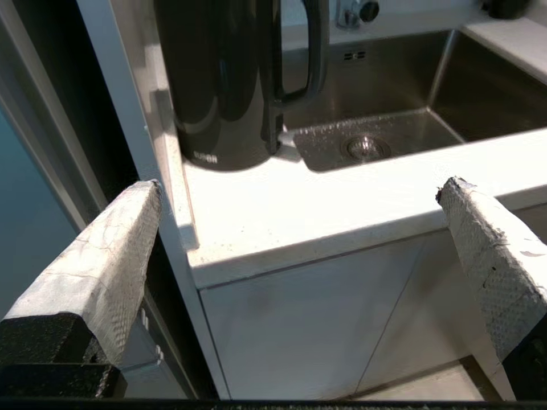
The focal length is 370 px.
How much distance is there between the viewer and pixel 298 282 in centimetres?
47.5

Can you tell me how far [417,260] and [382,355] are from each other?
0.367 m

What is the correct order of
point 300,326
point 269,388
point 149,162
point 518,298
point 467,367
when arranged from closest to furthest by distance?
point 518,298 → point 149,162 → point 300,326 → point 269,388 → point 467,367

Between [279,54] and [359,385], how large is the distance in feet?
2.785

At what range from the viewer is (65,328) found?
74 millimetres

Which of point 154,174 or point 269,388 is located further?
point 269,388

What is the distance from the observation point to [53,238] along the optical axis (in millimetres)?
215

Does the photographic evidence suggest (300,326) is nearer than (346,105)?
Yes

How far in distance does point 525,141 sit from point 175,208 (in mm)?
490

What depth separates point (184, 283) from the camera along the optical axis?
1.350 ft

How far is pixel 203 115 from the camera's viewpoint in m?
0.421

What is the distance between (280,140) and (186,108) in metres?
0.129

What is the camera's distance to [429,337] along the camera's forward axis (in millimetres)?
818

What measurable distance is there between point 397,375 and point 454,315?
12.06 inches

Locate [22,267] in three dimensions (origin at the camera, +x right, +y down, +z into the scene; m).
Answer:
(-0.154, 0.038, 0.223)

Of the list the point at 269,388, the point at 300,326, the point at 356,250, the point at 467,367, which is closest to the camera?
the point at 356,250

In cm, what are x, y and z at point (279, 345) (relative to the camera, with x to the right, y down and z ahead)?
(1.0, 23.1, 60.3)

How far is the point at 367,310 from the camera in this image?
611mm

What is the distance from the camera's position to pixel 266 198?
1.465 ft

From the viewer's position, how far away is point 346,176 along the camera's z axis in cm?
47.2

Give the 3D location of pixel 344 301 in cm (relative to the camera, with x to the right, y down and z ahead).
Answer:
(10.7, 14.6, 56.0)

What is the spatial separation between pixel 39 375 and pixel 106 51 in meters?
0.212

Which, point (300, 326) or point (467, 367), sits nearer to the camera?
point (300, 326)
